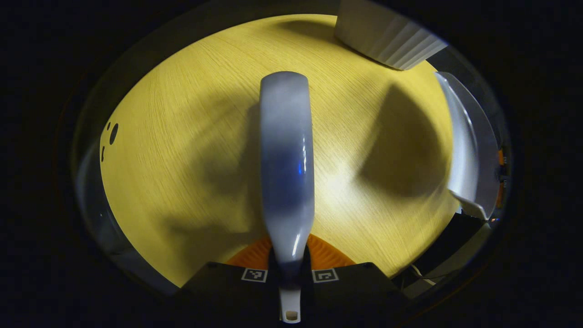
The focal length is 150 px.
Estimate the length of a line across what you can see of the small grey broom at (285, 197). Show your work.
Real span ≈ 3.4 cm
Opposite edges: (262, 198), (314, 196)
Apparent span = √((314 − 262)² + (198 − 196)²) = 52 px
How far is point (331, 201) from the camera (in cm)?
14.6
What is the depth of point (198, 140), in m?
0.137
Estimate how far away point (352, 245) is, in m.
0.148
